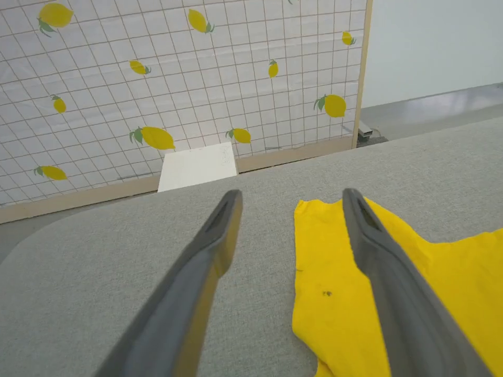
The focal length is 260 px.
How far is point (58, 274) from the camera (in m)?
0.267
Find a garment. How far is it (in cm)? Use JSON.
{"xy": [472, 292], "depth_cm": 20.5}
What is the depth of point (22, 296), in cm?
25.3
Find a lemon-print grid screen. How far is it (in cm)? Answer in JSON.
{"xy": [157, 78], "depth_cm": 68.2}
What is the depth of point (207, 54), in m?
0.677
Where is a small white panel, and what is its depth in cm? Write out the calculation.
Position in the image: (197, 167)
Edge pixels: (161, 173), (234, 158)
Span in the image = √((234 − 161)² + (173 − 158)²) = 75 px
Physical span ≈ 22.2 cm
Distance from the camera = focal length × physical span ÷ span in the image = 260 × 22.2 ÷ 75 = 77.0 cm
